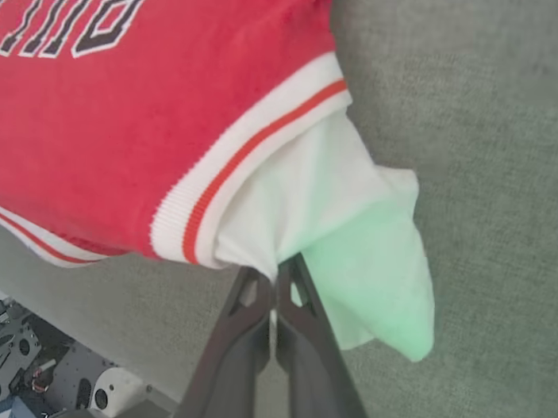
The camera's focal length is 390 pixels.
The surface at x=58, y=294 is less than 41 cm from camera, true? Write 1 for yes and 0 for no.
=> 1
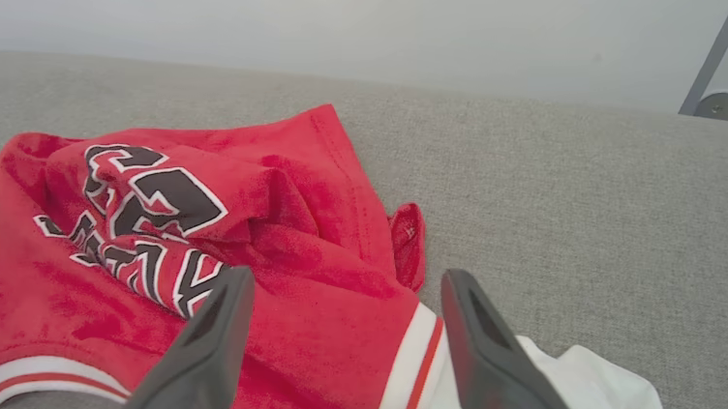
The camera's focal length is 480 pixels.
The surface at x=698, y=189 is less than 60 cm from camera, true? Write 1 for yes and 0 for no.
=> 1
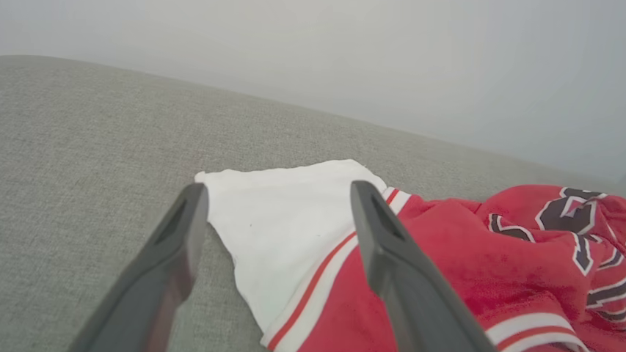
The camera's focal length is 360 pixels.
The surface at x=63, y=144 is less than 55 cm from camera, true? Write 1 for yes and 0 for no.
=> 1
